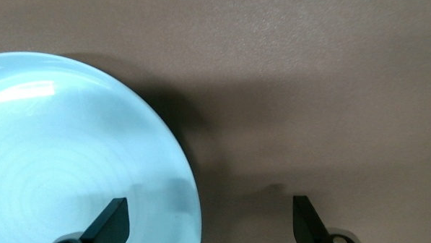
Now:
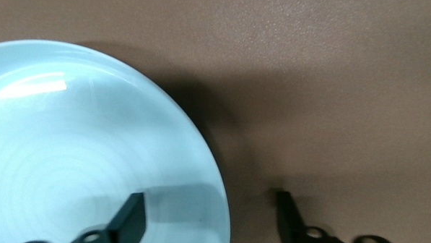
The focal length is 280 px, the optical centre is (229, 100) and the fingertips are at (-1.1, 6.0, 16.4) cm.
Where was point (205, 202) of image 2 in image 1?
[181, 199]
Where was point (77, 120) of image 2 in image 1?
[64, 124]
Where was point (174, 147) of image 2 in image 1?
[153, 150]
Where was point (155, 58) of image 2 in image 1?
[136, 69]
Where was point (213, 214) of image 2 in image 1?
[188, 209]
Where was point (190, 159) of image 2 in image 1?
[168, 160]
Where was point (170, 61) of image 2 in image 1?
[150, 72]
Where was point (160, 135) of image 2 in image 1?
[141, 139]
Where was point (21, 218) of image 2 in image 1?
[8, 217]
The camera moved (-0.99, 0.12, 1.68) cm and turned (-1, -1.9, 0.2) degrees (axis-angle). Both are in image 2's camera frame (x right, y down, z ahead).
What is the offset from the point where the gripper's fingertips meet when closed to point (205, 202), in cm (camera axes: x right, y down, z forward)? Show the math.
Same point in image 1: (181, 199)
Lens distortion: small
Without the rotation = (181, 199) rotated by (1, 1.9, -0.2) degrees = (191, 193)
Shift in x = 191 − 205 = -14 px
Pixels from centre = 191 − 229 = -38 px
Depth = (focal length × move right − pixels from centre × move ahead) / shift = (280 × (-0.99) − (-38) × 1.68) / (-14) = (-277.2 − (-63.84)) / (-14) = -213.36 / (-14) = 15.2 cm
Right of the camera = (x − centre x) × depth / focal length = (205 − 229) × 15.2 / 280 = -1.3 cm
Down from the camera = (y − centre y) × depth / focal length = (202 − 100) × 15.2 / 280 = 5.5 cm
From the fingertips = (right, down, depth) − fingertips = (-1.3, 5.5, 15.2) − (-1.1, 6.0, 16.4) = (-0.2, -0.5, -1.2) cm
Between the fingers? yes
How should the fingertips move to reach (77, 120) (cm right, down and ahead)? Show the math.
Same point in image 1: (64, 124)
Lens distortion: small
Without the rotation = (64, 124) rotated by (1, 1.9, -0.2) degrees = (77, 119)
Shift in y = 119 − 120 = -1 px, too small to triangulate
Depth ≈ 15.3 cm
Right of the camera = (x − centre x) × depth / focal length = (77 − 229) × 15.3 / 280 = -8.3 cm
Down from the camera = (y − centre y) × depth / focal length = (120 − 100) × 15.3 / 280 = 1.1 cm
From the fingertips = (right, down, depth) − fingertips = (-8.3, 1.1, 15.3) − (-1.1, 6.0, 16.4) = (-7.2, -4.9, -1.1) cm
Between the fingers? no
